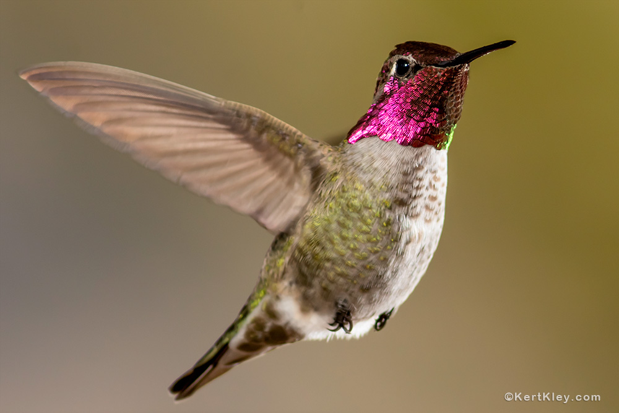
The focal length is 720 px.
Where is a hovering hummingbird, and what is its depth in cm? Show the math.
Position in the image: (294, 189)
Endpoints: (20, 73), (439, 230)
Apparent size = sqrt((439 - 20)^2 + (230 - 73)^2) = 447 px
Actual size: about 8.5 cm
Distance = focal length * actual size / apparent size = 720 * 8.5 / 447 = 13.7 cm
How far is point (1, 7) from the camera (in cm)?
21.0
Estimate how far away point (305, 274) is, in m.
0.142
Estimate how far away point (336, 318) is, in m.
0.145
